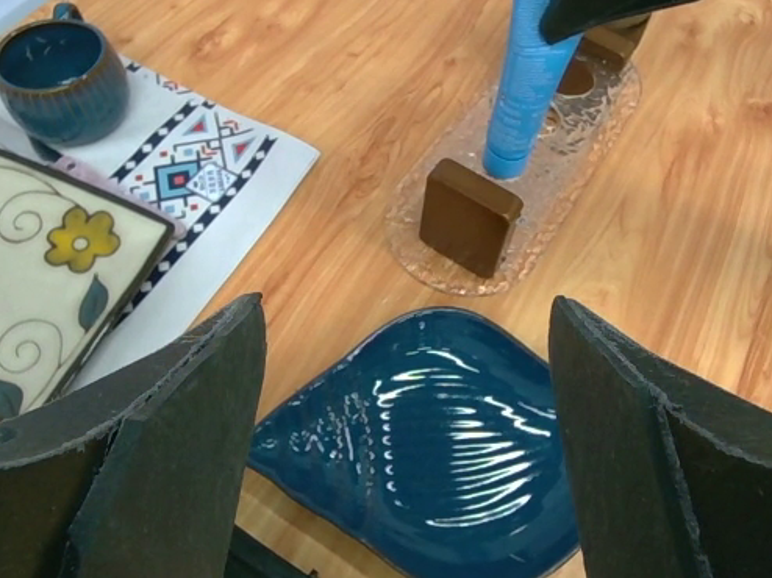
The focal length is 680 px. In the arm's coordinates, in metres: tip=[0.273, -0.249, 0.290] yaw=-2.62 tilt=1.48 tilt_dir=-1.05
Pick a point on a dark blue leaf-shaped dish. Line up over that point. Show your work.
Dark blue leaf-shaped dish: at (411, 444)
Spot straight below the gripper: (401, 527)
Gap right in the image ~ 0.005 m
Gap up in the image ~ 0.045 m
Image right, in the arm's axes = (cos(yaw), sin(yaw)) = (cos(-2.62), sin(-2.62)) = (-0.867, -0.498)
Image up, in the arm's axes = (-sin(yaw), cos(yaw)) = (0.498, -0.867)
Move = gap right * image right + gap up * image up = 0.005 * (-0.867, -0.498) + 0.045 * (0.498, -0.867) = (0.018, -0.042) m
Target = tip + move = (0.273, -0.249) + (0.018, -0.042) = (0.291, -0.291) m
Distance to move = sqrt(0.018**2 + (-0.042)**2) = 0.046 m
Already lined up (within 0.02 m)? 0.046 >= 0.02, so no
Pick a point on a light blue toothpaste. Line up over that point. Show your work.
Light blue toothpaste: at (535, 60)
Spot straight below the gripper: (401, 527)
Gap right in the image ~ 0.066 m
Gap up in the image ~ 0.203 m
Image right, in the arm's axes = (cos(yaw), sin(yaw)) = (cos(-2.62), sin(-2.62)) = (-0.867, -0.498)
Image up, in the arm's axes = (-sin(yaw), cos(yaw)) = (0.498, -0.867)
Move = gap right * image right + gap up * image up = 0.066 * (-0.867, -0.498) + 0.203 * (0.498, -0.867) = (0.044, -0.209) m
Target = tip + move = (0.273, -0.249) + (0.044, -0.209) = (0.317, -0.458) m
Distance to move = sqrt(0.044**2 + (-0.209)**2) = 0.214 m
Already lined up (within 0.02 m)? 0.214 >= 0.02, so no
